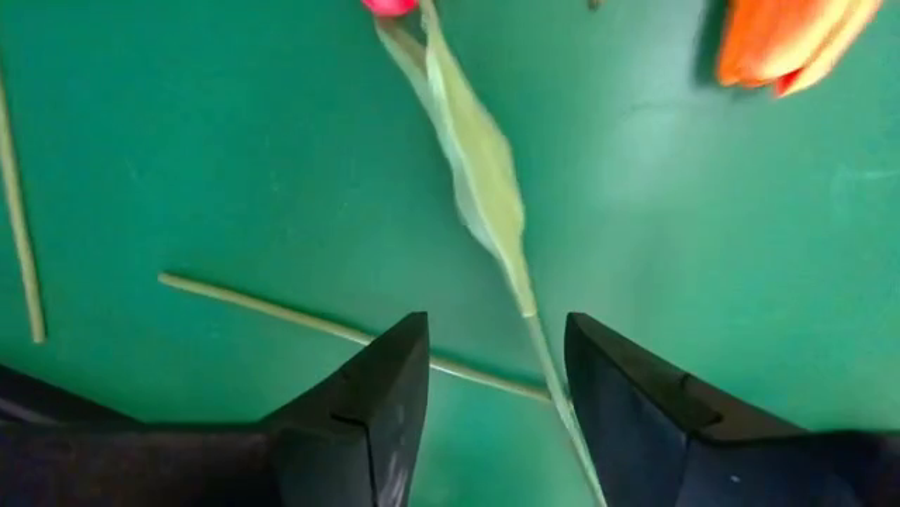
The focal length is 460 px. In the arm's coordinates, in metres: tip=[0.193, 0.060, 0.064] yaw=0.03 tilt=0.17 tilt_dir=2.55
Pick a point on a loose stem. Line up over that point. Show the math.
Loose stem: pixel (338, 331)
Spot straight below the gripper: (508, 255)
Gap right in the image ≈ -0.077 m
Gap up in the image ≈ -0.042 m
Image right, in the arm's axes = (cos(yaw), sin(yaw)) = (cos(0.03), sin(0.03)) = (1.000, 0.030)
Image up, in the arm's axes = (-sin(yaw), cos(yaw)) = (-0.030, 1.000)
Move = gap right × image right + gap up × image up = -0.077 × (1.000, 0.030) + (-0.042) × (-0.030, 1.000) = (-0.076, -0.044) m
New position = tip + move = (0.193, 0.060) + (-0.076, -0.044) = (0.117, 0.016) m
Length of the move = √((-0.076)² + (-0.044)²) = 0.088 m
Lined up before moving (within 0.02 m)? 0.088 ≥ 0.02, so no
